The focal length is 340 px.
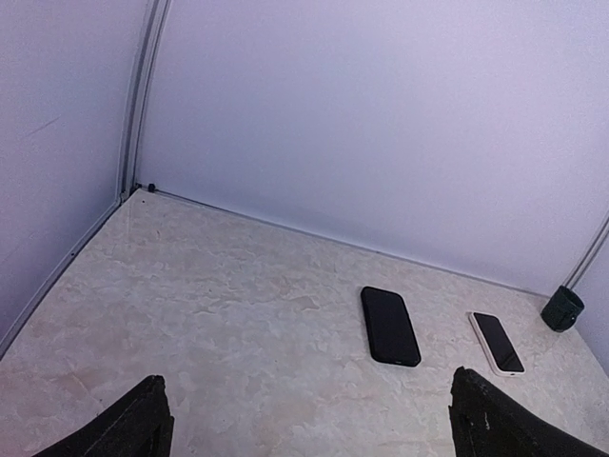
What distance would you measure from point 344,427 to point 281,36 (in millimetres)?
556

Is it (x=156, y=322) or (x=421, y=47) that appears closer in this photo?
(x=156, y=322)

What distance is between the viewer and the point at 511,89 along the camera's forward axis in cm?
52.9

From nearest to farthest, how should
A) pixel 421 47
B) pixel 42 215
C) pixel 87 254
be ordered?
1. pixel 42 215
2. pixel 87 254
3. pixel 421 47

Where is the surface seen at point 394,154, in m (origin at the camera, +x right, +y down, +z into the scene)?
(0.164, -0.137, 0.597)

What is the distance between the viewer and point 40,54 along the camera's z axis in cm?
23.1

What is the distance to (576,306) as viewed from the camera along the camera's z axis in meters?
0.58

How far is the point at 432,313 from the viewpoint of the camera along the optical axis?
1.805 feet

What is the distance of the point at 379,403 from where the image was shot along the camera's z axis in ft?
1.18

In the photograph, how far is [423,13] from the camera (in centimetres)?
46.4

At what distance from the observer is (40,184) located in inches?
12.20

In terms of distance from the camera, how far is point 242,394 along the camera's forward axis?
12.50 inches

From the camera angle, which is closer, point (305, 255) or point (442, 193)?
point (305, 255)

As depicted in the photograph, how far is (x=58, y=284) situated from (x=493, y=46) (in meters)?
0.78

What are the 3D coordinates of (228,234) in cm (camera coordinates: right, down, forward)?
(-12.9, 0.9, 55.8)

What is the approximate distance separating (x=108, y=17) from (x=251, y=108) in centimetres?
28.4

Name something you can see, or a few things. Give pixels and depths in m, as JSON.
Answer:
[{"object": "dark green cup", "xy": [561, 307], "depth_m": 0.612}]

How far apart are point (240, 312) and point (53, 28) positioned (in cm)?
40.5
